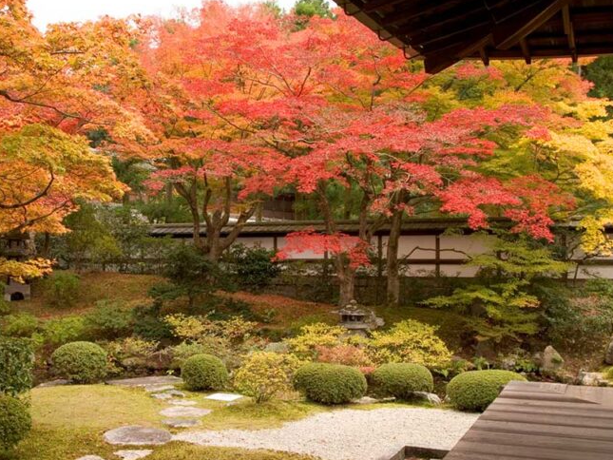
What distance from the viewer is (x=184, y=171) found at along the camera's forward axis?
13.4 meters

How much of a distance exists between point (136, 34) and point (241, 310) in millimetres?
8372

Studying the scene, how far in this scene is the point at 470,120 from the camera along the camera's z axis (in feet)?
36.7

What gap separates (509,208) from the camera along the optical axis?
12.6 metres

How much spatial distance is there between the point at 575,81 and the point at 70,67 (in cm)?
1006

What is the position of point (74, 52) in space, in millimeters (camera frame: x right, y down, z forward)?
(-1964, -1500, 5476)

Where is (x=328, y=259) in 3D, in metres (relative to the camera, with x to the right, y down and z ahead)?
(0.51, 0.71, 15.52)

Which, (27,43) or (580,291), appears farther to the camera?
(580,291)

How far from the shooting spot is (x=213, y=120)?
12.6 metres

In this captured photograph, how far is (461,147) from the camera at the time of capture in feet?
38.0

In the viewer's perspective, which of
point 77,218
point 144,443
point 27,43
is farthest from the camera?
point 77,218

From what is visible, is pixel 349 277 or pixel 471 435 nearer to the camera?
pixel 471 435

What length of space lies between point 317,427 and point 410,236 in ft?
26.2

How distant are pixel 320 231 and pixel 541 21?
12.1 m

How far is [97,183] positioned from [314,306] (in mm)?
7303

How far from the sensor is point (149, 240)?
57.0ft

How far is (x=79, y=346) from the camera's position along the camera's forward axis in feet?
36.3

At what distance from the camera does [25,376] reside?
21.0 ft

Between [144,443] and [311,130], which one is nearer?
[144,443]

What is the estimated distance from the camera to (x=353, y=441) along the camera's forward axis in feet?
23.3

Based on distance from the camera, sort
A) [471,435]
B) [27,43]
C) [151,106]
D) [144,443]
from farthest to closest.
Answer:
[151,106]
[144,443]
[27,43]
[471,435]

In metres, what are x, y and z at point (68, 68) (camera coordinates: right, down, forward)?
(-2.07, -1.40, 5.63)

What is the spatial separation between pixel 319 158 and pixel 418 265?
5.04 meters
